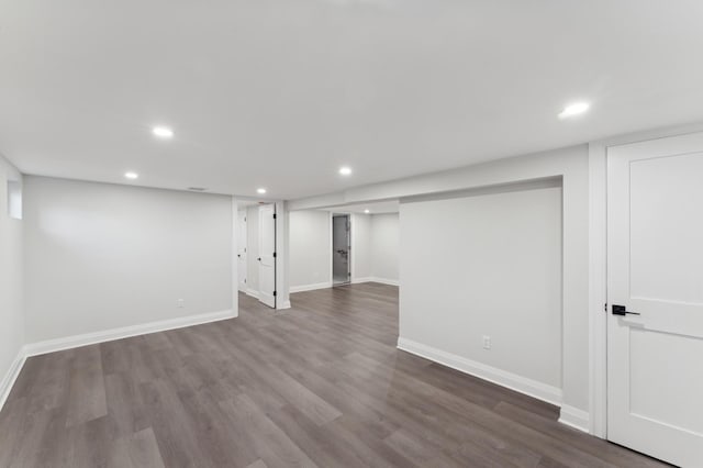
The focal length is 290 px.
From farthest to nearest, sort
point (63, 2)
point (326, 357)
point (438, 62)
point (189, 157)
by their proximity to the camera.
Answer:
point (326, 357) → point (189, 157) → point (438, 62) → point (63, 2)

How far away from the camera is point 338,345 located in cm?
405

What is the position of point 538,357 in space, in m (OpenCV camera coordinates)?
(1.79, 1.18, 2.77)

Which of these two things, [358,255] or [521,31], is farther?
[358,255]

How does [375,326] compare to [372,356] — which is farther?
[375,326]

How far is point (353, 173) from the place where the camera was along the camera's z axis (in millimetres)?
3432

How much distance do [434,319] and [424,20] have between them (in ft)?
10.7

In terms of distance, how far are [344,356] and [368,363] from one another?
35 centimetres

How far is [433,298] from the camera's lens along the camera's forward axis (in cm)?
363

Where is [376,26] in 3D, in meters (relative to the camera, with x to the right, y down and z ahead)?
(0.09, -0.72, 1.01)

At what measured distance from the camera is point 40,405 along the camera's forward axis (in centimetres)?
259

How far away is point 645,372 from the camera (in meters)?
2.07

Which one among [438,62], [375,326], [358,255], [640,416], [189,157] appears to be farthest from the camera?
[358,255]

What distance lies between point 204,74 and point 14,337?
410cm

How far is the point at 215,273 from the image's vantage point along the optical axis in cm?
524

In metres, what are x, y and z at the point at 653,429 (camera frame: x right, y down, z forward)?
(2.12, 1.37, 2.03)

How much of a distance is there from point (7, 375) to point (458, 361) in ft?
15.4

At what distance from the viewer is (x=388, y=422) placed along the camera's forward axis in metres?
2.38

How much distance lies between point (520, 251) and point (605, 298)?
0.79 m

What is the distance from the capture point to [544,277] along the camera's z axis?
275 cm

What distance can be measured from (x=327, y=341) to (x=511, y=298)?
8.28ft

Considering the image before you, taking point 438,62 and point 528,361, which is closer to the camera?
point 438,62

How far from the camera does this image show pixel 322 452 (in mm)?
2049
